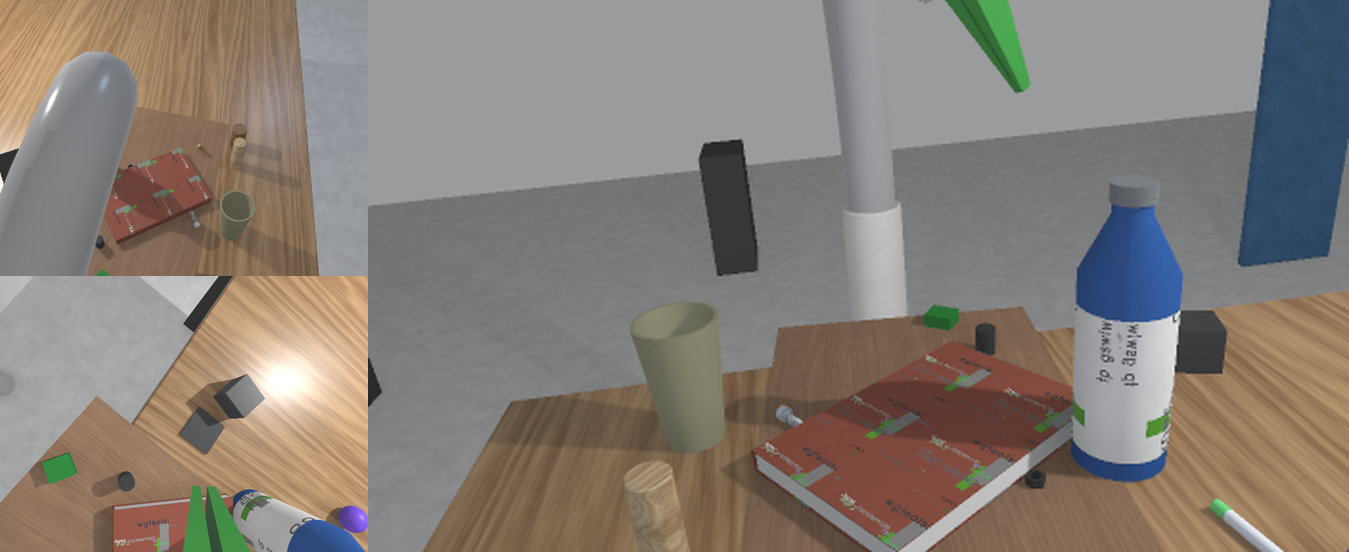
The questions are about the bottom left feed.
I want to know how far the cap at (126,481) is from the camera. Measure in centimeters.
Approx. 29.6 centimeters.
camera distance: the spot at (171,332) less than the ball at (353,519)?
No.
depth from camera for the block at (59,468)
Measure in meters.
Approx. 0.288 meters.
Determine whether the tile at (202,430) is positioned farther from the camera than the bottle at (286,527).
Yes.
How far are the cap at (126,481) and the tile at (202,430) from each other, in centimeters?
Approx. 12.1 centimeters.
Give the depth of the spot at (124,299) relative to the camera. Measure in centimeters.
Approx. 110.0 centimeters.
